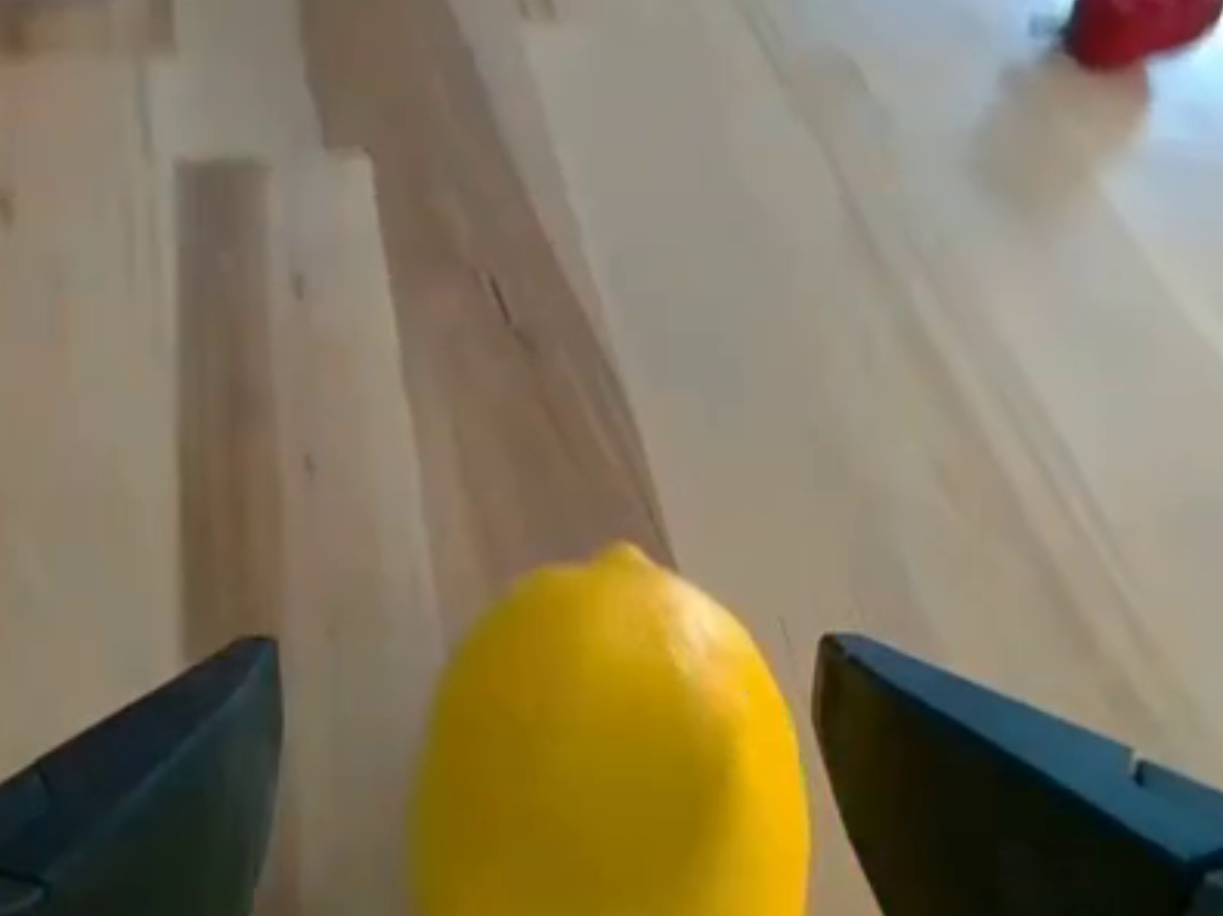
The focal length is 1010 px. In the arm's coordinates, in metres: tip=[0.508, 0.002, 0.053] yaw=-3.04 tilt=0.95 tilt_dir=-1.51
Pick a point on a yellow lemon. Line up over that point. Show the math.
Yellow lemon: pixel (614, 799)
Where the gripper would land: (554, 719)
Offset right in the picture ≈ 0.007 m
Offset up in the picture ≈ -0.010 m
Picture right, in the arm's axes = (cos(yaw), sin(yaw)) = (cos(-3.04), sin(-3.04)) = (-0.995, -0.101)
Picture up, in the arm's axes = (-sin(yaw), cos(yaw)) = (0.101, -0.995)
Move = offset right × picture right + offset up × picture up = 0.007 × (-0.995, -0.101) + (-0.010) × (0.101, -0.995) = (-0.008, 0.009) m
Goal = tip + move = (0.508, 0.002) + (-0.008, 0.009) = (0.500, 0.011) m
Length of the move = √((-0.008)² + 0.009²) = 0.012 m
Lined up already (within 0.02 m)? 0.012 < 0.02, so yes
